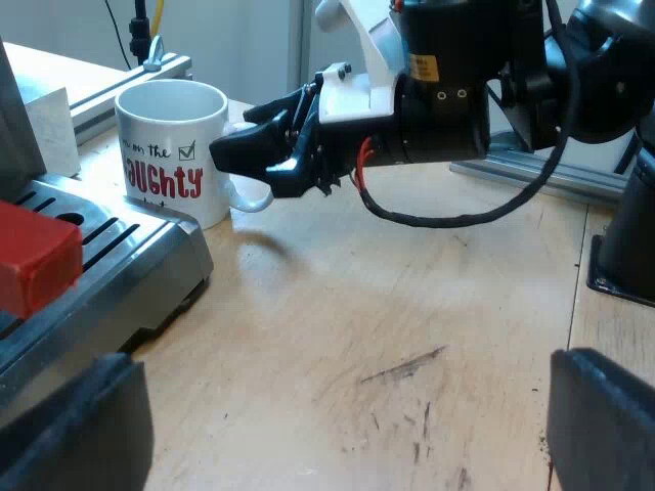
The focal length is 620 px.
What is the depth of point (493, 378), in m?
0.39
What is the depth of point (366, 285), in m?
0.46
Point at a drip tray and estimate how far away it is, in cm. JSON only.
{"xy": [113, 256], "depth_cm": 36.3}
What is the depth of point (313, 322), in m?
0.42
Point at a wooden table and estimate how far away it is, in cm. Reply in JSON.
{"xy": [409, 307], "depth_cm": 44.0}
